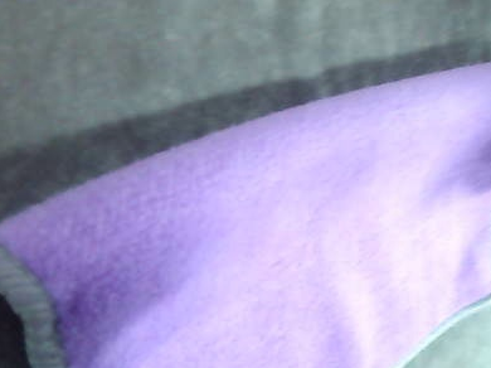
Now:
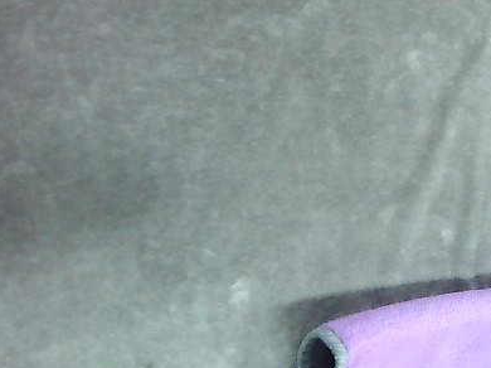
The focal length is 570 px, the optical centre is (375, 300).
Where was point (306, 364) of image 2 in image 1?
out of view
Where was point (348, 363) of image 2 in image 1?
[55, 312]
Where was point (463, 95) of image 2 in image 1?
out of view
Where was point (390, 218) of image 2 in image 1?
out of view
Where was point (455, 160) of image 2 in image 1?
out of view
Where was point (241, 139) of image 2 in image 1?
out of view
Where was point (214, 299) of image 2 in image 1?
out of view
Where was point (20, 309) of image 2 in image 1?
out of view
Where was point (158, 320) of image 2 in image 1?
out of view
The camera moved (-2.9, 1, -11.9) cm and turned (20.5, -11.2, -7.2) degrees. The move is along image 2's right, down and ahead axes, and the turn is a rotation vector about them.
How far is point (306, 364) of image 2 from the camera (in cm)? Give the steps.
Match in image 1: out of view, so can't triangulate
Depth ≈ 24.5 cm
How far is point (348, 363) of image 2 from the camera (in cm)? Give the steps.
Match in image 1: (55, 312)
Lens distortion: small
Corrected for the turn = (55, 312) rotated by (-20.5, 11.2, 7.2) degrees = (163, 482)
Shift in x = 163 − 348 = -185 px
Pixels from centre = 163 − 375 = -212 px
Depth = (focal length × move right − pixels from centre × move ahead) ÷ shift = (570 × (-2.9) − (-212) × (-11.9)) ÷ (-185) = (-1653 − 2522.8) ÷ (-185) = -4175.8 ÷ (-185) = 22.6 cm
